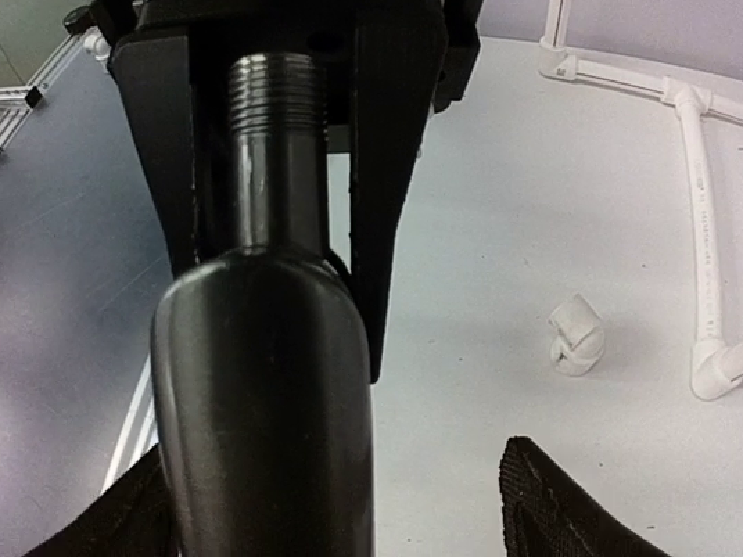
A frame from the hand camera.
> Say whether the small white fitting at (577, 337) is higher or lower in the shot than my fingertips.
higher
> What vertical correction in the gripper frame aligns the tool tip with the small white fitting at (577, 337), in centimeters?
12.2 centimeters down
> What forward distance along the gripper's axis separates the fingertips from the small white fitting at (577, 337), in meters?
0.179 meters
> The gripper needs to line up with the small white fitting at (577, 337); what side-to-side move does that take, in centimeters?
16.6 centimeters to the right
